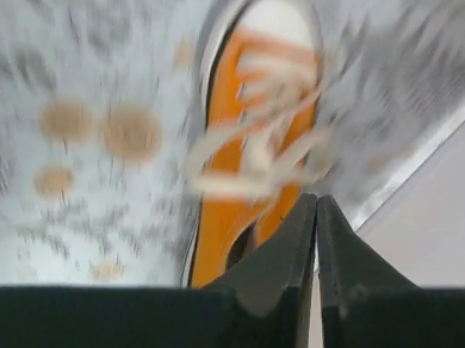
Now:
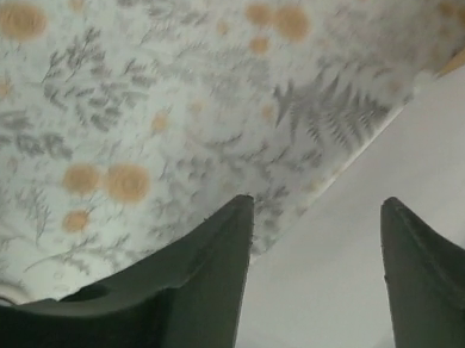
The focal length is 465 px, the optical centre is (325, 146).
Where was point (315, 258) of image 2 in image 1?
hidden
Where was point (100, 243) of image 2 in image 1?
[88, 219]
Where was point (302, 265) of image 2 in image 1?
hidden
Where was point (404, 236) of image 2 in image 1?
on the gripper
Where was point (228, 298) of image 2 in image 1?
on the gripper
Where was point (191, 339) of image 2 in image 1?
on the gripper
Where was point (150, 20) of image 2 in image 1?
out of view
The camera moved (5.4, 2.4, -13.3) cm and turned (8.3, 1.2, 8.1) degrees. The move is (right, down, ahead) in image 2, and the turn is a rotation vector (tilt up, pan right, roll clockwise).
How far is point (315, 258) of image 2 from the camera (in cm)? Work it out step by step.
In image 1: hidden, so can't triangulate
Depth ≈ 36.0 cm
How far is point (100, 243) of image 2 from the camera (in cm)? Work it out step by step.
In image 1: (88, 219)
Lens distortion: small
Without the rotation = (88, 219) rotated by (-8.3, -1.2, -8.1) degrees = (84, 327)
Parallax in y = 327 - 243 = 84 px
Pixels from centre = 327 - 146 = 181 px
Depth = (focal length * move down - pixels from centre * move ahead) / parallax = (465 * 2.4 - 181 * (-13.3)) / 84 = (1116 - (-2407.3)) / 84 = 3523.3 / 84 = 41.9 cm
